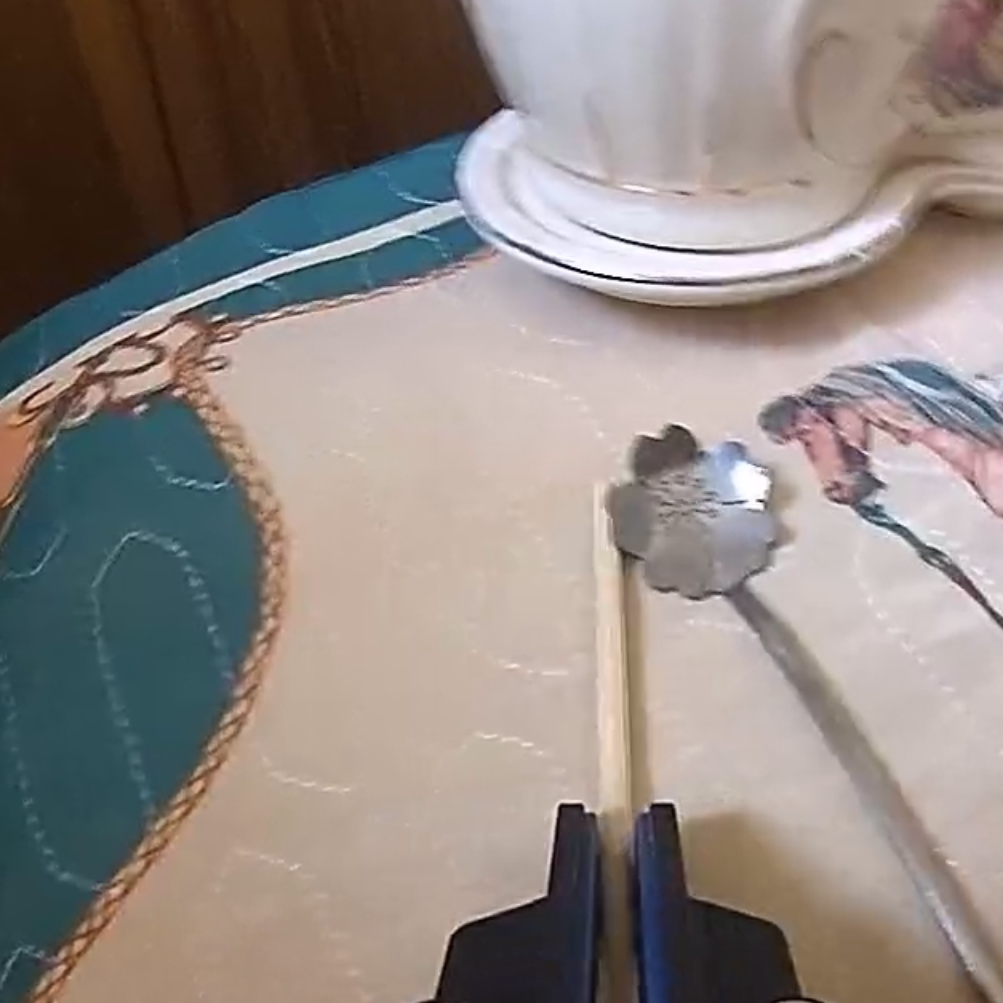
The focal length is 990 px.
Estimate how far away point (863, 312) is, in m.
0.195
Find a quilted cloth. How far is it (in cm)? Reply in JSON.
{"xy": [333, 672], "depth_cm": 14.8}
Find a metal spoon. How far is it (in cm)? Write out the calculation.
Location: (701, 511)
Endpoints: (611, 496), (778, 535)
Span in pixels = √((778 − 611)² + (535 − 496)²) = 171 px
Actual span ≈ 2.8 cm
Distance = focal length × actual span / span in pixels = 990 × 2.8 / 171 = 16.2 cm
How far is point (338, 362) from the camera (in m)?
0.189
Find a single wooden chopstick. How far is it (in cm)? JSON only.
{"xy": [615, 655], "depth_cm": 14.8}
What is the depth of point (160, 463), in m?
0.172
